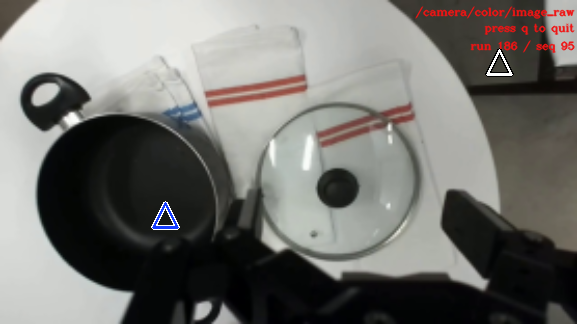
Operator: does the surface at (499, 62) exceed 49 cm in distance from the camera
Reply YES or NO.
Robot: YES
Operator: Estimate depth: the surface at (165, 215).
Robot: ~53.2 cm
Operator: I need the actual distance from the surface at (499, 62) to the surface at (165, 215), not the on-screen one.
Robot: ~121.7 cm
